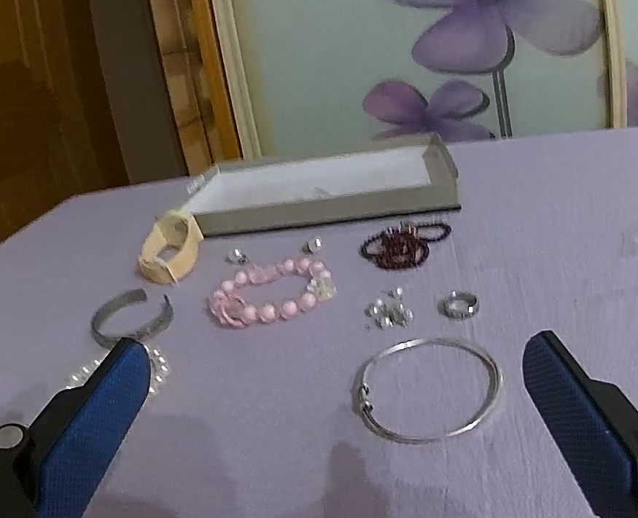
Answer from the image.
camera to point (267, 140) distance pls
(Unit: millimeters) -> 964 millimeters
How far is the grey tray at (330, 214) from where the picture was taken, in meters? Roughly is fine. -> 0.40 meters
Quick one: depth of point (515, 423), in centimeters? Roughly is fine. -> 18 centimeters
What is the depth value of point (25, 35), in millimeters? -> 1288 millimeters
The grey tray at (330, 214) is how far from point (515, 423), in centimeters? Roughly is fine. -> 26 centimeters
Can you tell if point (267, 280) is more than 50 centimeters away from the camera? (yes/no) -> no
